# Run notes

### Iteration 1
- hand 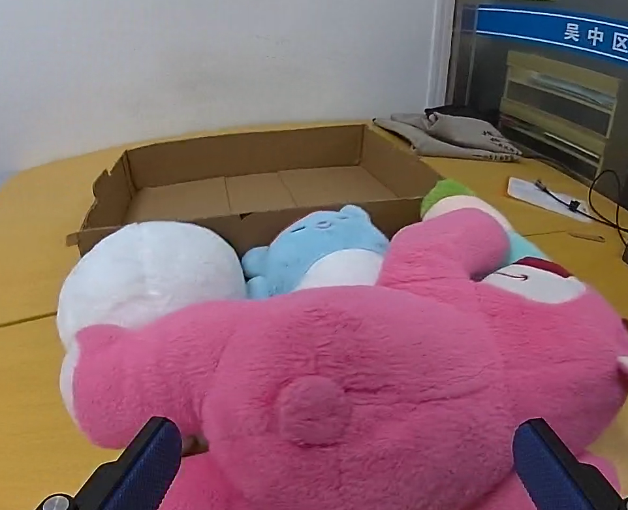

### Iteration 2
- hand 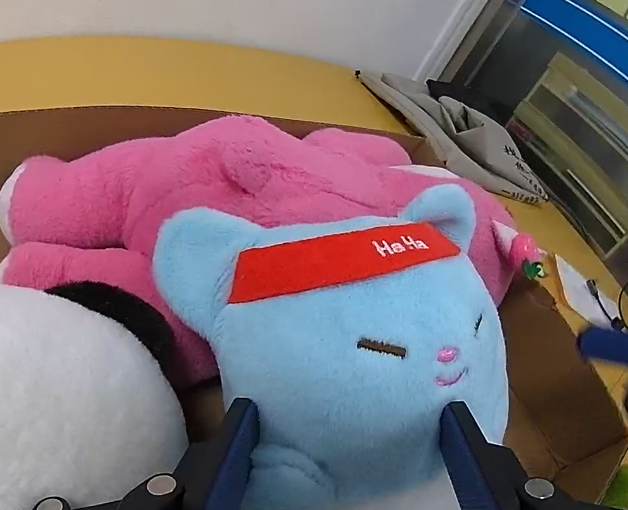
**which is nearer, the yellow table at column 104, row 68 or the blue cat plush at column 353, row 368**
The blue cat plush.

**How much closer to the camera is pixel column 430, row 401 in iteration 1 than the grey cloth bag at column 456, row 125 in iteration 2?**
495 millimetres.

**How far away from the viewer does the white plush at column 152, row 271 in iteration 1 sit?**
Approximately 268 millimetres.

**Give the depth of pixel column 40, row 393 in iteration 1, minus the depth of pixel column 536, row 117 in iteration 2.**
-514 millimetres.

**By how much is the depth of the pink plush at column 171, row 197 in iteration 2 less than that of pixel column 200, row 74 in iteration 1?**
849 millimetres.

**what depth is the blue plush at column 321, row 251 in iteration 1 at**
Approximately 330 millimetres.

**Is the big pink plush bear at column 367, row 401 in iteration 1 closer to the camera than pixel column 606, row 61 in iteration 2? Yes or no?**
Yes.

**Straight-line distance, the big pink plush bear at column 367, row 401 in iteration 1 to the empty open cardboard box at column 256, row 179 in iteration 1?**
Approximately 583 millimetres.

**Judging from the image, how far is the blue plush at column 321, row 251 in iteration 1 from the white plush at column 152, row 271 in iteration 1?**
Approximately 136 millimetres.

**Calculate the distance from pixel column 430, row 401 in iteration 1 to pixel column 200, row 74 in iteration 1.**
Approximately 1106 millimetres.

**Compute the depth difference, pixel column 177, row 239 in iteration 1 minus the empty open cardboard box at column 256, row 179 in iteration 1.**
Approximately -398 millimetres.

